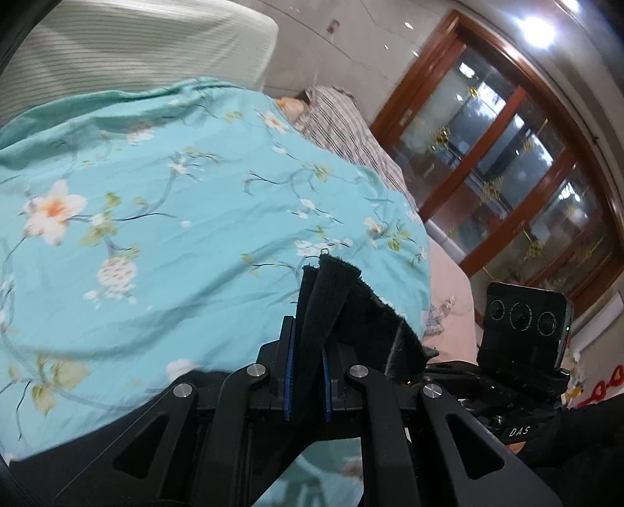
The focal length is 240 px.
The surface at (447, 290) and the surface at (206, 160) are 140.2 cm apart.
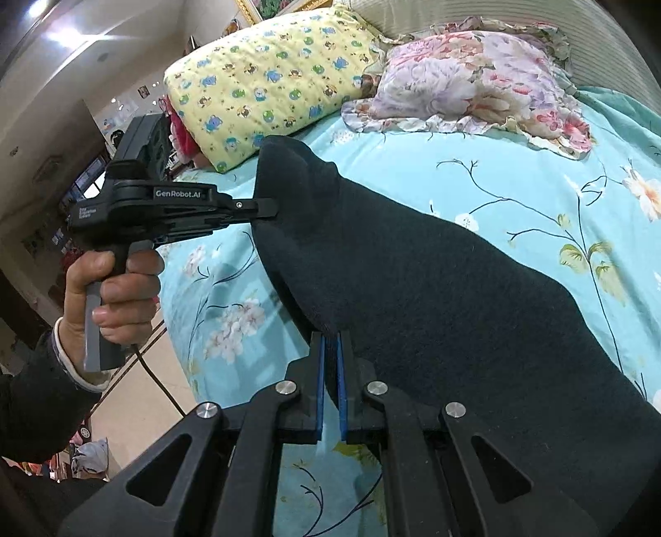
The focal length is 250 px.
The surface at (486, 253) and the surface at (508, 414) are 10.1 cm apart.
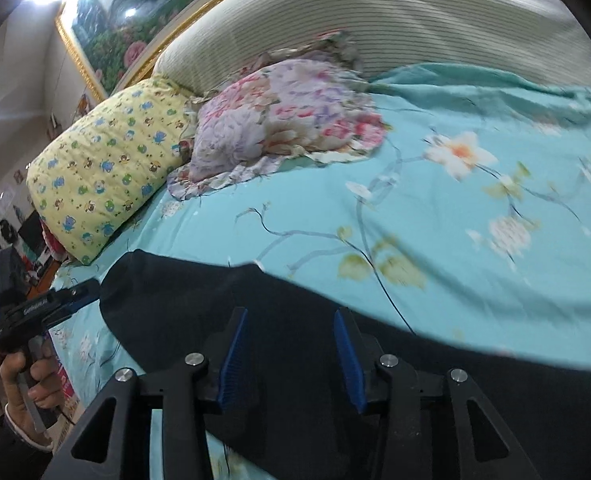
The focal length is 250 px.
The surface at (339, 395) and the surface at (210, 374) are 11.2 cm apart.
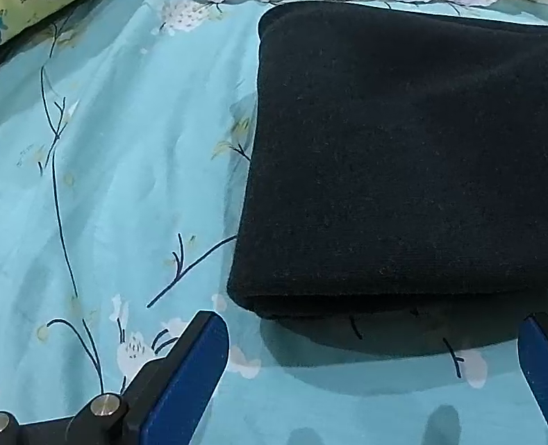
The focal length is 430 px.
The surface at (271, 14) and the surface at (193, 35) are 13.6 cm apart.
